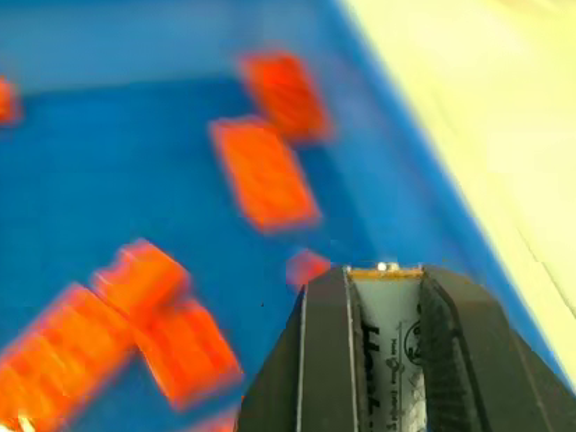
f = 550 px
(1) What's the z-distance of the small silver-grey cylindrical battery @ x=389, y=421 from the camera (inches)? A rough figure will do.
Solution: Around 4 inches
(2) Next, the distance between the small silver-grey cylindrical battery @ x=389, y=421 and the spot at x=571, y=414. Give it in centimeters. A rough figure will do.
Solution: Around 4 centimeters
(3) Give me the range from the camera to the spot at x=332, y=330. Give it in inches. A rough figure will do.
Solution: Around 3 inches
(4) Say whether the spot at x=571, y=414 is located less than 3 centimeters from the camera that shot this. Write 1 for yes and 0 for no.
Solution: 0
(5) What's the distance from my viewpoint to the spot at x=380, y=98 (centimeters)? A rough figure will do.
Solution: Around 25 centimeters
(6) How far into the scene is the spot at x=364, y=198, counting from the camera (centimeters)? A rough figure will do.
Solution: Around 27 centimeters
